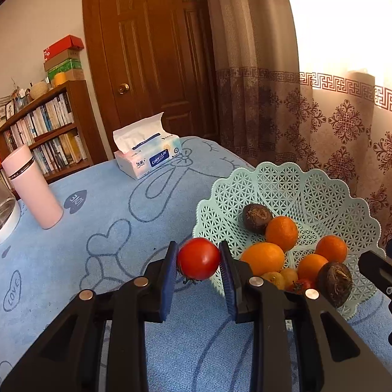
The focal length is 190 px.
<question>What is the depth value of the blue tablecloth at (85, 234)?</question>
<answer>9.8 in</answer>
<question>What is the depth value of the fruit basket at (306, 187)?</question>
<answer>9.0 in</answer>
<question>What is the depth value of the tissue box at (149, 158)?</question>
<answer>14.0 in</answer>
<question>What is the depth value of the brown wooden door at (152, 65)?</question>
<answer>36.6 in</answer>
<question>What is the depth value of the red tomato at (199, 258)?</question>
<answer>4.1 in</answer>
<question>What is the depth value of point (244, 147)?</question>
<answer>34.9 in</answer>
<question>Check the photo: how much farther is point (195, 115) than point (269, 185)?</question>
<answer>36.0 in</answer>
